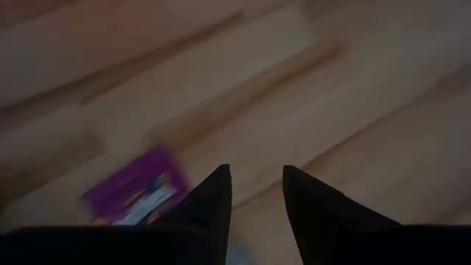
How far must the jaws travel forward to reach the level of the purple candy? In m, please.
0.071 meters along the approach axis.
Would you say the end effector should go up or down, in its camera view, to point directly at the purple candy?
Shift down, then it points at the purple candy.
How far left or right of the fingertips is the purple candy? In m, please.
Approximately 0.094 meters to the left.
